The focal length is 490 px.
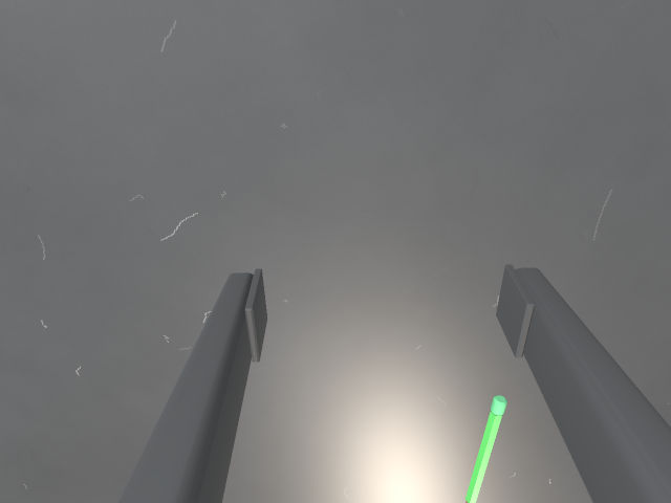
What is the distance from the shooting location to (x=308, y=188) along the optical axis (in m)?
0.20

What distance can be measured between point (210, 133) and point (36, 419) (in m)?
0.18

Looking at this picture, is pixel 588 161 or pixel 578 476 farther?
pixel 578 476

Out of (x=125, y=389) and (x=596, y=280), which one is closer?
(x=596, y=280)

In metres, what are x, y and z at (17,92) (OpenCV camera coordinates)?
(-0.117, -0.058, 0.180)

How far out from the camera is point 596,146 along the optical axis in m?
0.20

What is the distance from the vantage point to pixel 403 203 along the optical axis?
0.20m

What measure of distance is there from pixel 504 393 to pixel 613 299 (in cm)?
7.2

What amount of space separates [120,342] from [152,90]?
12.1 centimetres

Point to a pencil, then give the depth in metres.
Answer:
(485, 446), 0.266 metres

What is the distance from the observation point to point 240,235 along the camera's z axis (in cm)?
20.9

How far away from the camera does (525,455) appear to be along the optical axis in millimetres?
280

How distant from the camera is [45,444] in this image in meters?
0.27

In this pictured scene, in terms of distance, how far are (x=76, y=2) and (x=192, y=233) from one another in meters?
0.09

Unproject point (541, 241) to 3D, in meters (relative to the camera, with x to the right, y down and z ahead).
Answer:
(0.090, -0.004, 0.215)

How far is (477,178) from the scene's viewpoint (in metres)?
0.20

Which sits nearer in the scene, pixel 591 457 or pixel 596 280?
pixel 591 457

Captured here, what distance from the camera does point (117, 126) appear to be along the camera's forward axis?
186 millimetres
